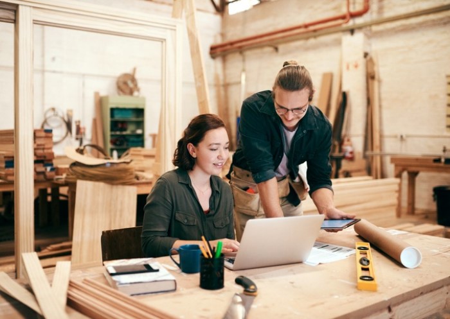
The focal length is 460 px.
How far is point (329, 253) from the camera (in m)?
2.047
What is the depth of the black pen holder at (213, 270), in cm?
152.1
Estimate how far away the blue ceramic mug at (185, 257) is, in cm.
169.3
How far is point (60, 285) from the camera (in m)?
1.520
